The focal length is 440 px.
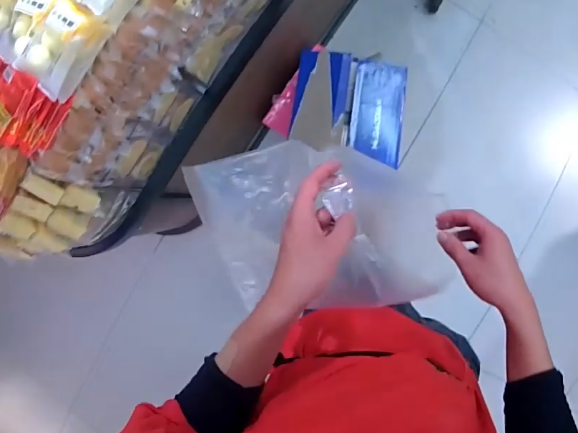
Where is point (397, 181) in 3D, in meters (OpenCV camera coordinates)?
(0.403, -0.127, 1.610)

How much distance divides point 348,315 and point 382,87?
0.719 metres

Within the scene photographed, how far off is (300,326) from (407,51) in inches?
49.99

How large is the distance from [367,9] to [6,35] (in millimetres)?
1364

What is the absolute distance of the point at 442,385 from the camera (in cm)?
47.3

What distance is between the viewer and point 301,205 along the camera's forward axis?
458 millimetres

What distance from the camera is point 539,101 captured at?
1.533 m

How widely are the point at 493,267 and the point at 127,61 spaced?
565 mm

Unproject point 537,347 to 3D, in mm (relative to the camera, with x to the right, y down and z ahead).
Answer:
(282, 167, 443)

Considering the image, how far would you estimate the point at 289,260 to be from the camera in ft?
1.421

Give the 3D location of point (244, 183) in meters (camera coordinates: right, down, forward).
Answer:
(-0.066, -0.048, 0.649)

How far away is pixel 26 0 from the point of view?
49.2 centimetres

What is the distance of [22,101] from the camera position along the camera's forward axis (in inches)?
19.97

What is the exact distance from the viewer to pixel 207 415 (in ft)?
1.587

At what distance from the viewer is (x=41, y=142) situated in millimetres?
561

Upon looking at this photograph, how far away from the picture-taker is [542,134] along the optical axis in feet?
5.045
